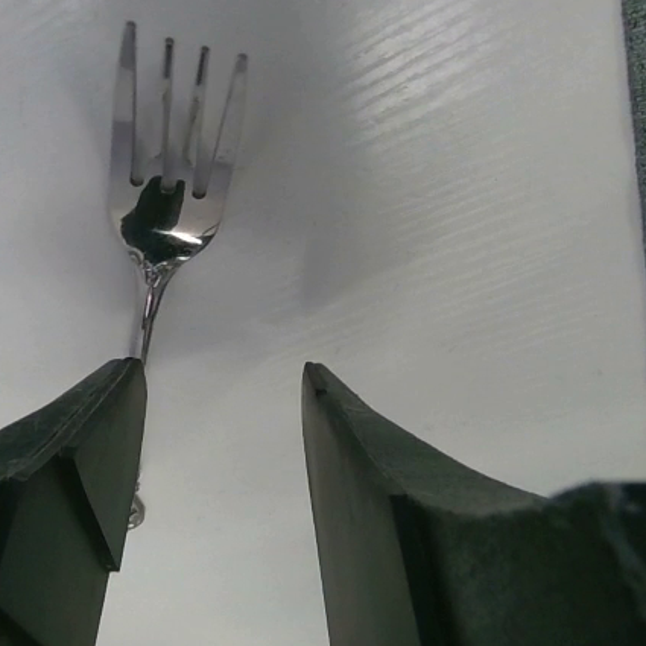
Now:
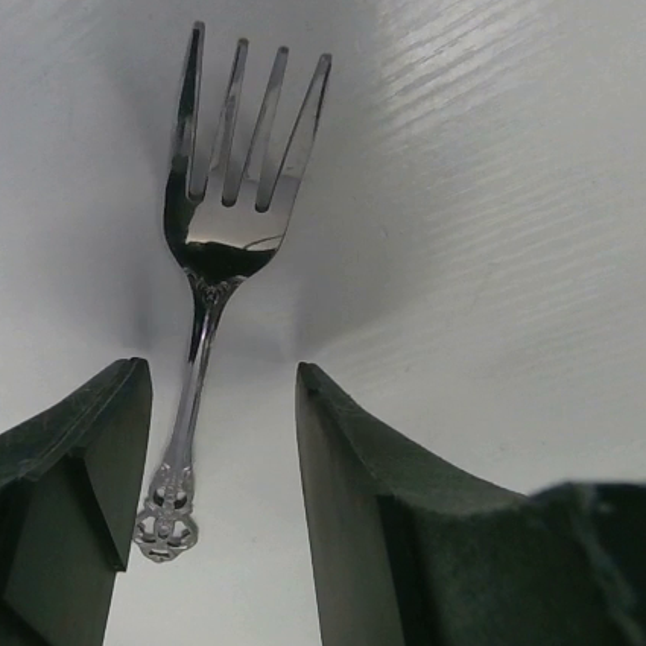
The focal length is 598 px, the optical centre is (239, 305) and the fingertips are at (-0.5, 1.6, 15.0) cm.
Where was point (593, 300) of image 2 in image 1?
[501, 288]
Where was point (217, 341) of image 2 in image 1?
[160, 318]
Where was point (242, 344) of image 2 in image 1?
[187, 322]
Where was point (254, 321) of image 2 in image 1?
[197, 300]
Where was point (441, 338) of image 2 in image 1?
[368, 321]
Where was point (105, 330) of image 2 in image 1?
[55, 308]
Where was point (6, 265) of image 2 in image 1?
out of view
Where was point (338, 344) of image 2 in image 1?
[275, 324]
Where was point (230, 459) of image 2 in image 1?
[179, 437]
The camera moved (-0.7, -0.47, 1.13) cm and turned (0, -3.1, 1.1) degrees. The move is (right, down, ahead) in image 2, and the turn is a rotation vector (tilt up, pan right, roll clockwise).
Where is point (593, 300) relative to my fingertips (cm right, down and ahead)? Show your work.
In image 1: (501, 288)
Lens distortion: small
With the camera's turn undone = (501, 288) rotated by (0, 3.1, -1.1) degrees = (540, 282)
Shift in x = 540 - 593 = -53 px
Pixels from centre = 540 - 239 = 301 px
Depth = (focal length * move right - pixels from centre * move ahead) / shift = (598 * (-0.7) - 301 * 1.13) / (-53) = (-418.6 - 340.13) / (-53) = -758.73 / (-53) = 14.3 cm
Right of the camera = (x - centre x) * depth / focal length = (593 - 239) * 14.3 / 598 = 8.5 cm
Down from the camera = (y - centre y) * depth / focal length = (300 - 305) * 14.3 / 598 = -0.1 cm
Offset = (right, down, depth) - fingertips = (8.5, -0.1, 14.3) - (-0.5, 1.6, 15.0) = (9.0, -1.7, -0.7) cm
Would closing now pinch that exact spot? no
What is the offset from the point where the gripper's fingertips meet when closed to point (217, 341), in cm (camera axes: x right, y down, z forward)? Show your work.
In image 1: (160, 318)
Lens distortion: small
With the camera's turn undone = (160, 318) rotated by (0, 3.1, -1.1) degrees = (193, 319)
Shift in x = 193 - 217 = -24 px
Pixels from centre = 193 - 239 = -46 px
Depth = (focal length * move right - pixels from centre * move ahead) / shift = (598 * (-0.7) - (-46) * 1.13) / (-24) = (-418.6 - (-51.98)) / (-24) = -366.62 / (-24) = 15.3 cm
Right of the camera = (x - centre x) * depth / focal length = (217 - 239) * 15.3 / 598 = -0.6 cm
Down from the camera = (y - centre y) * depth / focal length = (341 - 305) * 15.3 / 598 = 0.9 cm
Offset = (right, down, depth) - fingertips = (-0.6, 0.9, 15.3) - (-0.5, 1.6, 15.0) = (-0.1, -0.7, 0.3) cm
Would closing now pinch that exact spot? maybe
